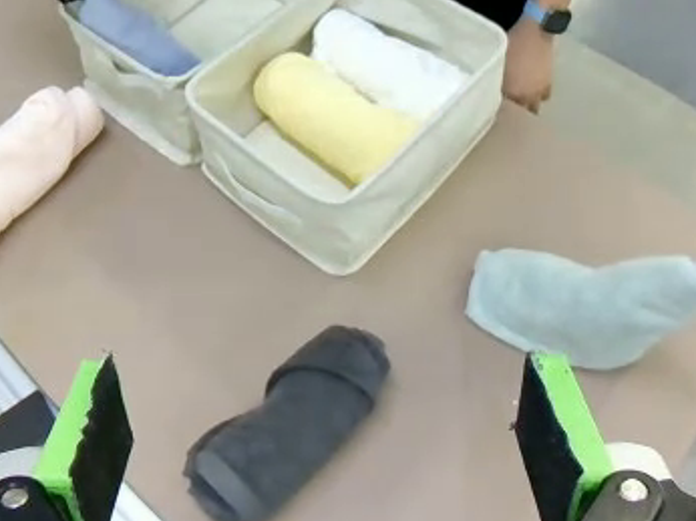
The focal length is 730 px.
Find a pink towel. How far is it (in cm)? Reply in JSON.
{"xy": [23, 159], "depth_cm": 75.8}
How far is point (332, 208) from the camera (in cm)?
63.0
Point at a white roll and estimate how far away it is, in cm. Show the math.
Position in the image: (395, 71)
Edges: (369, 97), (398, 39)
Size in the image = √((398 - 369)² + (97 - 39)²) = 65 px
True size ≈ 7.4 cm
Depth = focal length · true size / size in the image = 730 · 7.4 / 65 = 83.1 cm
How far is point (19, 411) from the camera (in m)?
0.790
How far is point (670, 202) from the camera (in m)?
0.759
